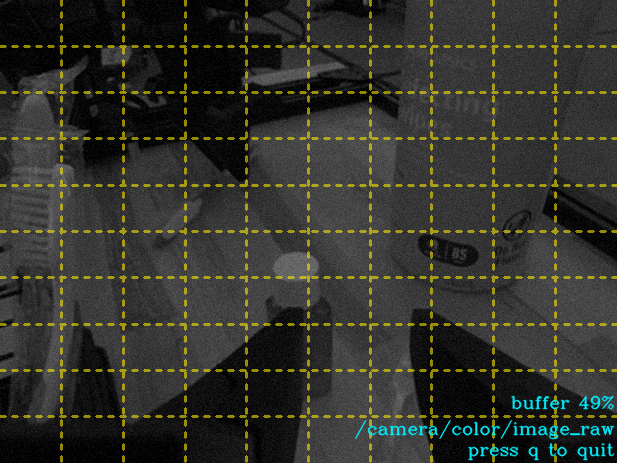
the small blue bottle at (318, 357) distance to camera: 261 millimetres
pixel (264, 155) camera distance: 537 millimetres
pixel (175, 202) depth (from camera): 461 millimetres
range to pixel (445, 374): 81 millimetres
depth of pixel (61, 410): 151 millimetres
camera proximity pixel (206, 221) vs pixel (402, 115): Pixel (402, 115)
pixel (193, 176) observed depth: 504 millimetres
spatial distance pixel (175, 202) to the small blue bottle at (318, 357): 258 millimetres
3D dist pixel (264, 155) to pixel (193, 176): 83 millimetres
